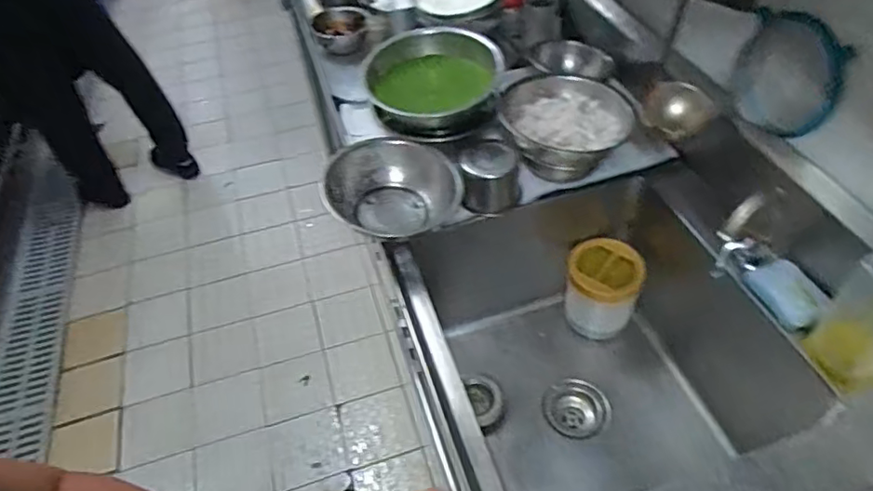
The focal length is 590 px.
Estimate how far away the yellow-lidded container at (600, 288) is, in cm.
130.0
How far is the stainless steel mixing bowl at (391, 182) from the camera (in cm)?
113.9
